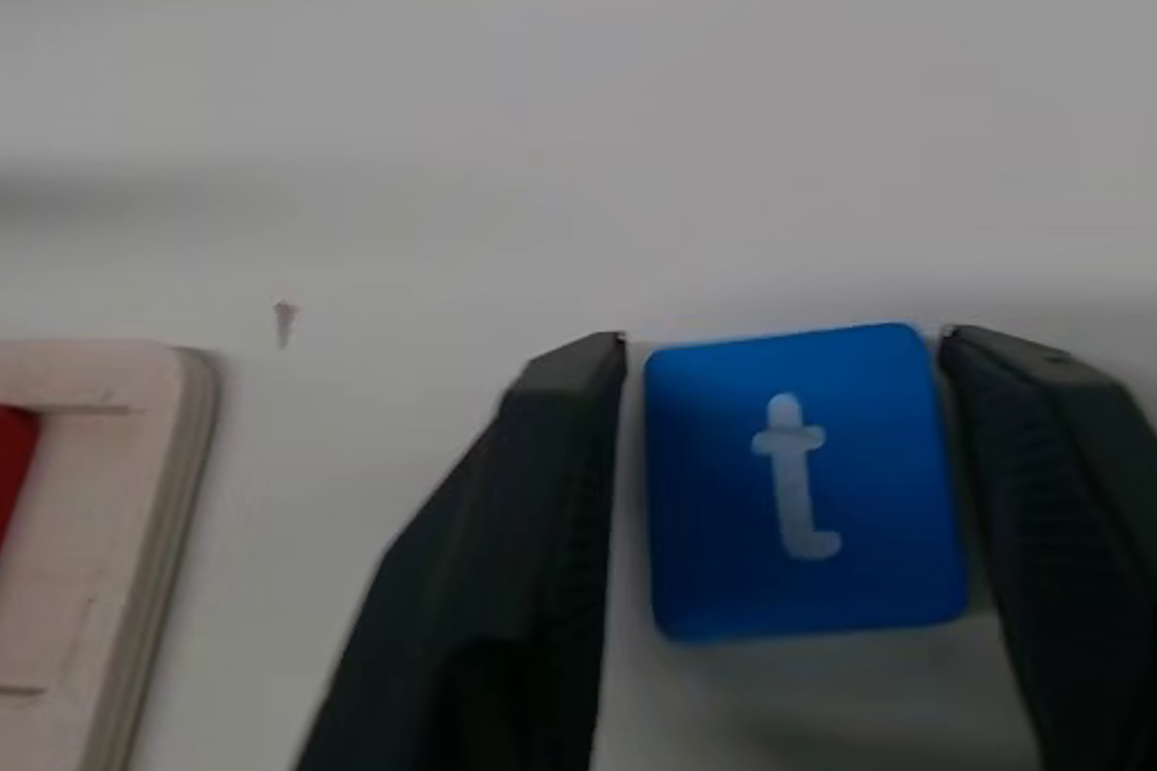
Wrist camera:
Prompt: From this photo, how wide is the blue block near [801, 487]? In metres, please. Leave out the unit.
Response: 0.033

